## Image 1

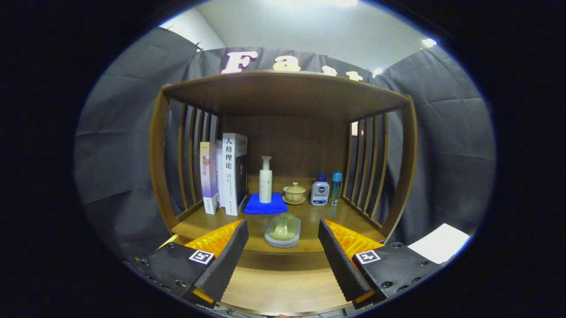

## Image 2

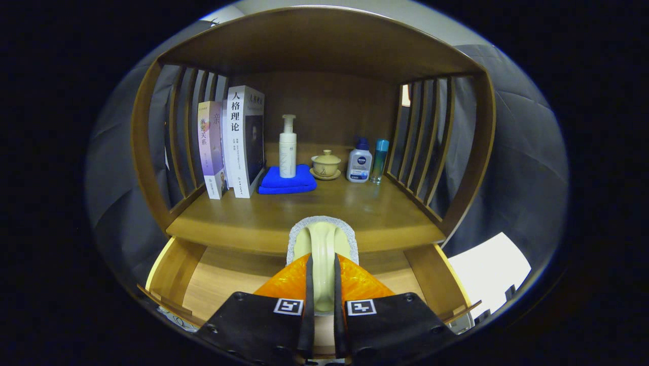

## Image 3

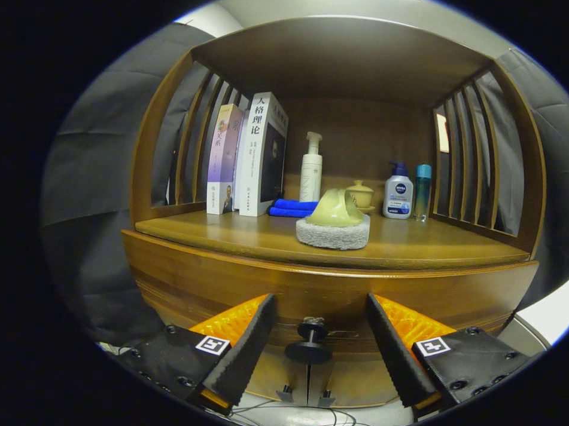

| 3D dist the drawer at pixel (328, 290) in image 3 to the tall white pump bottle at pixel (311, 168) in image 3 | 30.7 cm |
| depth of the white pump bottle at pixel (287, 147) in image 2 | 37.3 cm |
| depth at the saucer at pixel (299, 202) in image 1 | 48.7 cm |
